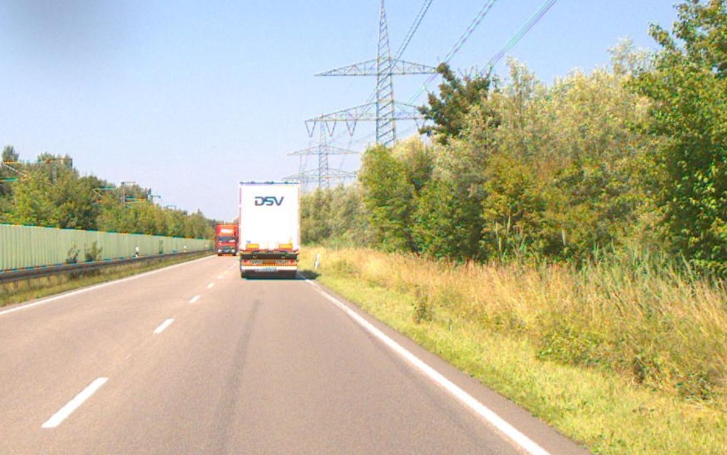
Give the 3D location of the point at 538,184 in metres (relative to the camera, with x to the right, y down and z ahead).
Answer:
(5.30, -1.26, 41.45)

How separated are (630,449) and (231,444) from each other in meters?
2.94

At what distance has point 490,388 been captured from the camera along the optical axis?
14.4 m

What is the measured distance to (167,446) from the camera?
10.2m

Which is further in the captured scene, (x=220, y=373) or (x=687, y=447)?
(x=220, y=373)

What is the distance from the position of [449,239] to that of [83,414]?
38.8 m

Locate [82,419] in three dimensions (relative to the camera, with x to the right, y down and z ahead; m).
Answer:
(-2.45, 1.59, 11.67)

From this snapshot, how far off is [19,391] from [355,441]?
4755 millimetres

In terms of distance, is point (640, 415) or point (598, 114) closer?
point (640, 415)

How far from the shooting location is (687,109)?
20.8 meters

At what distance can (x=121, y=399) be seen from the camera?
1306 centimetres

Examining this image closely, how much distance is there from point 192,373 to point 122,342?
5353 mm

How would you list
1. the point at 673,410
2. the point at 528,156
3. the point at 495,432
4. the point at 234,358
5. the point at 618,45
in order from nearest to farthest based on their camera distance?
the point at 495,432 < the point at 673,410 < the point at 234,358 < the point at 528,156 < the point at 618,45

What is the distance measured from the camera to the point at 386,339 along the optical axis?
21700 mm

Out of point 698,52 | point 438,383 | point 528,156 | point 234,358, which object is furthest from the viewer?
point 528,156

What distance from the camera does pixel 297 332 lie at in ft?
76.6

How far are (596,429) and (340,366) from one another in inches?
258

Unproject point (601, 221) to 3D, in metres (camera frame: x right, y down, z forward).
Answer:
(7.12, -0.18, 41.00)

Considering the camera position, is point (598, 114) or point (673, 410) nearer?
point (673, 410)

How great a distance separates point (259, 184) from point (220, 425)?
44.9 m

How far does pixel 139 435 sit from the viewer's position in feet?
34.6

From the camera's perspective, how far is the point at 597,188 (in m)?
43.0

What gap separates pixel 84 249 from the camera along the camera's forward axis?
53835 millimetres
